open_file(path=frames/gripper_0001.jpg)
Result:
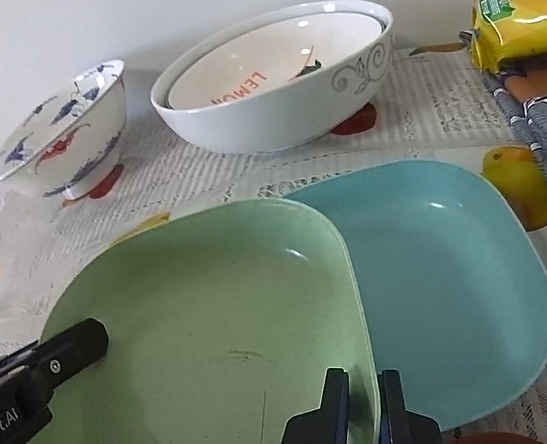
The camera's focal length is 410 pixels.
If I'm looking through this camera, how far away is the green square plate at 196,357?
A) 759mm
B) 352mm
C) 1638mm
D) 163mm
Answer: D
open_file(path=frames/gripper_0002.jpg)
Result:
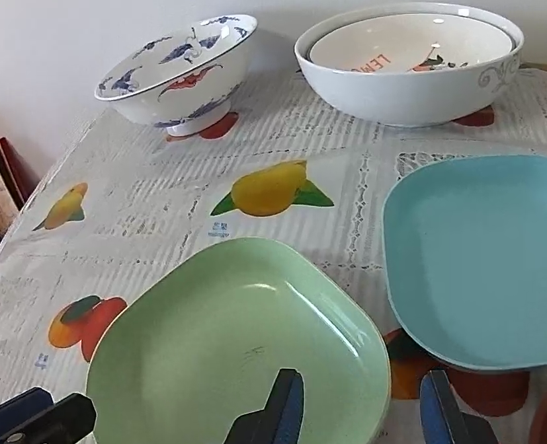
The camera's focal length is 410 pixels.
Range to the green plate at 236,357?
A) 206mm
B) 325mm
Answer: A
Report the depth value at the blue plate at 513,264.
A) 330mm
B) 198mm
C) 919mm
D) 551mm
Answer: B
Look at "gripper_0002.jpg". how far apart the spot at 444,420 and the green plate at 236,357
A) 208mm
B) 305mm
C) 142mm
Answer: C
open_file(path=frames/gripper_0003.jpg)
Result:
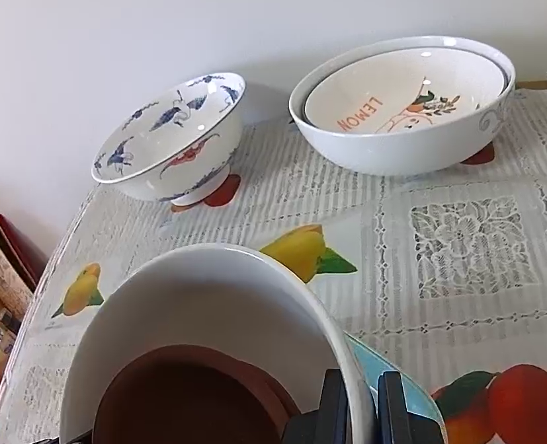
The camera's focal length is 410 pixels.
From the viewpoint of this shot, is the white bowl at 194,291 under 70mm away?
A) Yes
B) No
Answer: B
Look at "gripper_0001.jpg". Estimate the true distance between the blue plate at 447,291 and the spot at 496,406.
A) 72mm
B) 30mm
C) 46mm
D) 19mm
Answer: A
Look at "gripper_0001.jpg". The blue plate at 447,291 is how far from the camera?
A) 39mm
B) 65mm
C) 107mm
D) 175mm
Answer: D
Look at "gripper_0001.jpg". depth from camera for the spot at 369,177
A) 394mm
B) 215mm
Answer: B
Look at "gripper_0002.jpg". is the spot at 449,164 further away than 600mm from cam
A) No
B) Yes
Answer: A
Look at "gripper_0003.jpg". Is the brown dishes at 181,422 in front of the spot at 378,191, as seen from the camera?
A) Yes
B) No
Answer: A
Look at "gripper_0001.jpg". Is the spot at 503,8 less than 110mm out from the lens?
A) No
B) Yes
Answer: A
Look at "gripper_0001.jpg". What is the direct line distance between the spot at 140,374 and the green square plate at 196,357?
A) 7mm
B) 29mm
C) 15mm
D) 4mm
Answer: B
